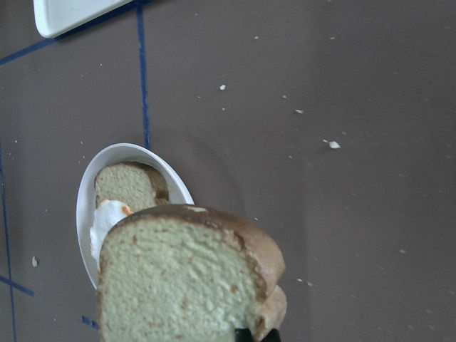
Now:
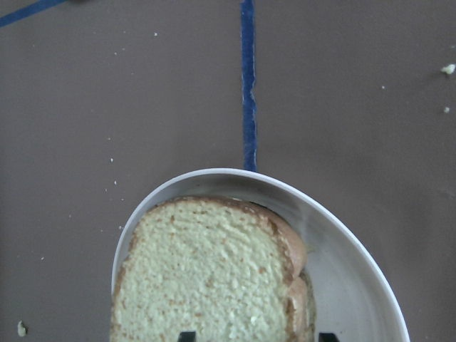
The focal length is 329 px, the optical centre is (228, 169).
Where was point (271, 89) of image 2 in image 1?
[154, 98]
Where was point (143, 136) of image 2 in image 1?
[96, 127]
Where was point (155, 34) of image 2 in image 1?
[101, 64]
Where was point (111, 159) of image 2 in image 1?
[81, 143]
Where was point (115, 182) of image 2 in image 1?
[83, 157]
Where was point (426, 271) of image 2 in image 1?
[220, 197]
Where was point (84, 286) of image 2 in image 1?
[69, 226]
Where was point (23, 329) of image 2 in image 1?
[36, 261]
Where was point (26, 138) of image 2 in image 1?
[36, 131]
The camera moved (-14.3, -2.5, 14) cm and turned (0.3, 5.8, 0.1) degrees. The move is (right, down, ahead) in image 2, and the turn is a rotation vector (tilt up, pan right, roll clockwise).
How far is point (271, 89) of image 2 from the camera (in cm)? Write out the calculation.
Match in image 1: (154, 98)
Lens distortion: small
With the camera's turn undone = (154, 98) rotated by (-0.3, -5.8, -0.1) degrees = (118, 98)
Parallax in x = 118 - 271 = -153 px
Pixels from centre = 118 - 228 = -110 px
Depth = (focal length × move right - pixels from centre × move ahead) / parallax = (329 × (-14.3) - (-110) × 14) / (-153) = (-4704.7 - (-1540)) / (-153) = -3164.7 / (-153) = 20.7 cm
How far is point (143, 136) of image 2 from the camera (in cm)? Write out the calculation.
Match in image 1: (96, 127)
Lens distortion: small
With the camera's turn undone = (96, 127) rotated by (-0.3, -5.8, -0.1) degrees = (56, 127)
Parallax in x = 56 - 143 = -87 px
Pixels from centre = 56 - 228 = -172 px
Depth = (focal length × move right - pixels from centre × move ahead) / parallax = (329 × (-14.3) - (-172) × 14) / (-87) = (-4704.7 - (-2408)) / (-87) = -2296.7 / (-87) = 26.4 cm
